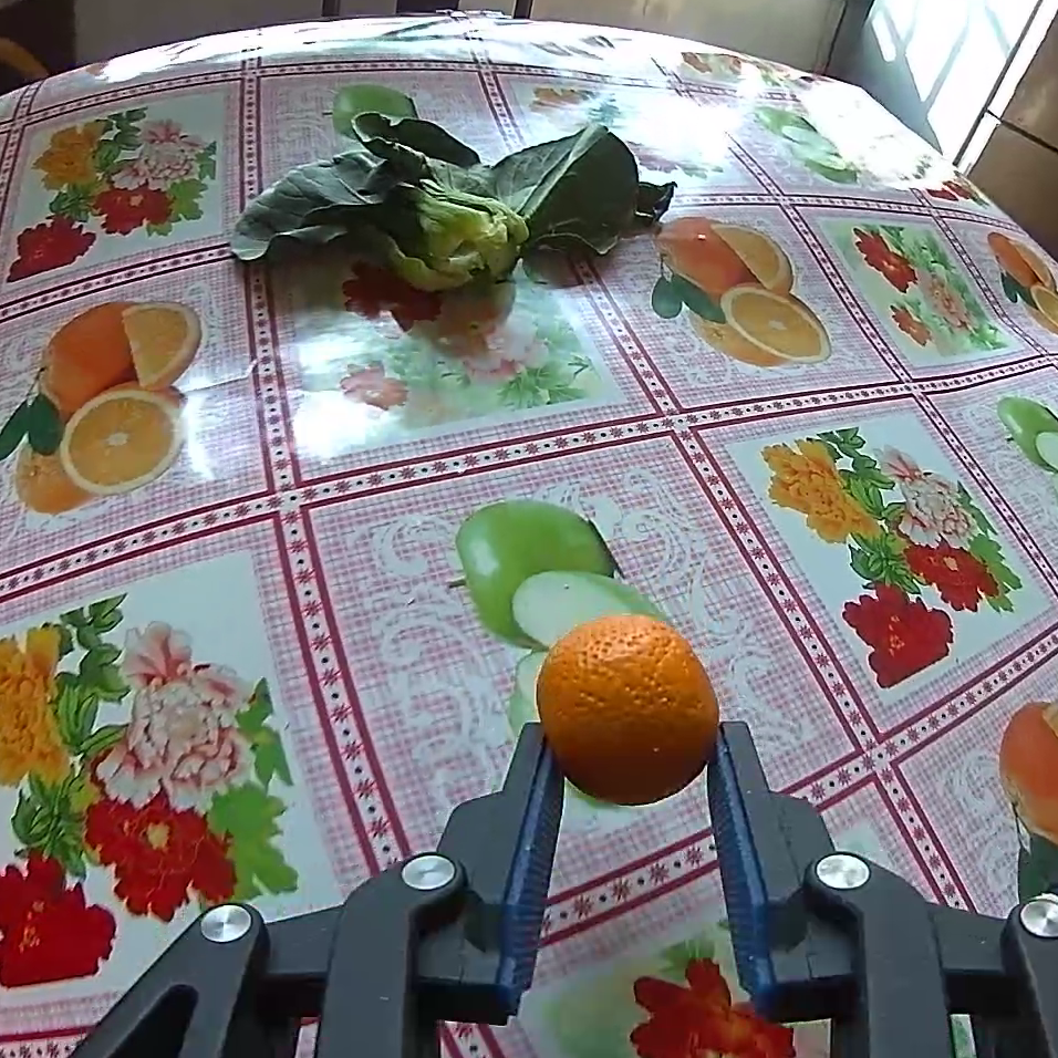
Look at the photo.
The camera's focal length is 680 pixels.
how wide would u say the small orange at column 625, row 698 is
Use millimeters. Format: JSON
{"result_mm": 28}
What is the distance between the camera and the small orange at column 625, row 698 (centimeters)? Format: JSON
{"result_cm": 10.5}
